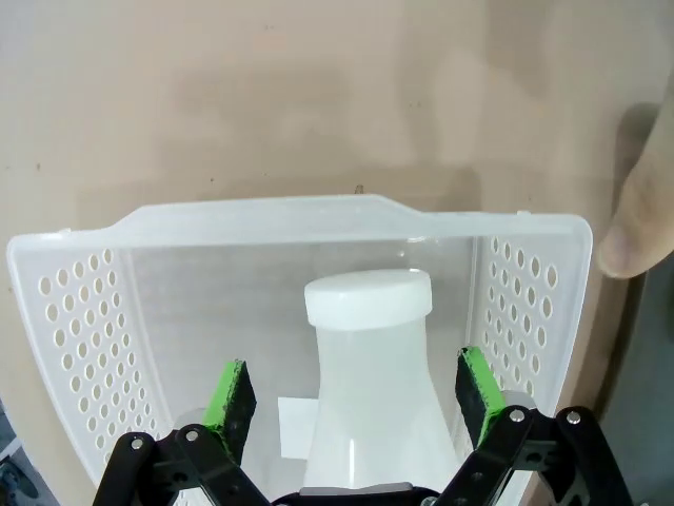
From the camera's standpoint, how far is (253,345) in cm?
19.7

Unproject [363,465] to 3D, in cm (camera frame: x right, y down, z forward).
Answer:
(1.1, 8.2, 13.5)

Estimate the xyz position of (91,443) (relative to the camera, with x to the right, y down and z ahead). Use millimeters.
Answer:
(-118, 89, 142)

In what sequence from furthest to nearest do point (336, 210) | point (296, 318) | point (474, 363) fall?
point (296, 318) > point (474, 363) > point (336, 210)

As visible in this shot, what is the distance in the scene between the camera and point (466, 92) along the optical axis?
0.161 m

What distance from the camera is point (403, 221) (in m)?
0.101

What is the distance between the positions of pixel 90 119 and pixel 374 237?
0.550ft

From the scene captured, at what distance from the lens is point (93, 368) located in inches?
6.04

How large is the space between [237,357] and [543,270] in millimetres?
157

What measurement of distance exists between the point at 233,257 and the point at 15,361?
0.213 metres

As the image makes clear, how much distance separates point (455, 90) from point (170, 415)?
245mm

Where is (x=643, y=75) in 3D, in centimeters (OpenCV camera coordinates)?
(18.0, -10.7, 15.2)

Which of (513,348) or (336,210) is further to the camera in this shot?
(513,348)

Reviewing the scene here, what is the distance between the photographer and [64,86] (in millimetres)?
159

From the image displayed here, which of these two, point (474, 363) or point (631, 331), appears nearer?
point (474, 363)

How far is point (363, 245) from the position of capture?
7.15 inches

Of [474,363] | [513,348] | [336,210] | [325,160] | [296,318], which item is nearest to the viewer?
[336,210]

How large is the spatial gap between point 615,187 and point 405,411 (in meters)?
0.166

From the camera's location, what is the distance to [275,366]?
0.200 metres

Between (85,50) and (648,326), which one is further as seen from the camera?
(648,326)

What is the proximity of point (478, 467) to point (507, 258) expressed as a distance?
10.0 cm

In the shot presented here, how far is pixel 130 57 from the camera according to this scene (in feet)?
0.512

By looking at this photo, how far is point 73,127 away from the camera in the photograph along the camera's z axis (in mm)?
165
